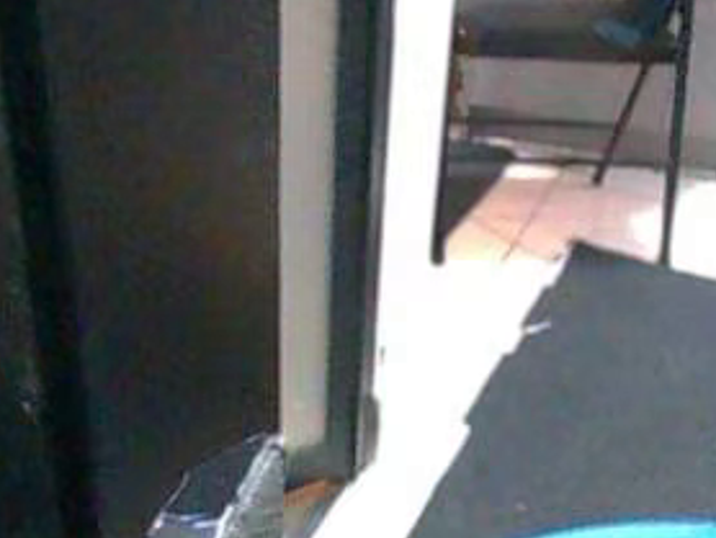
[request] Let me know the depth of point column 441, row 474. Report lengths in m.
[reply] about 1.214 m
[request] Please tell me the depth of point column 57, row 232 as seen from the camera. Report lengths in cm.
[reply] about 20.1 cm
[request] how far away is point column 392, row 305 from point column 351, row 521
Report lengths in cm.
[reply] about 24.6 cm
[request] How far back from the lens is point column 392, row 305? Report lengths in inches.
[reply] about 46.9 in
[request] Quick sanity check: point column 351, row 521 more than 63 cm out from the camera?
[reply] yes
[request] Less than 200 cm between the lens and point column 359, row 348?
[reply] yes
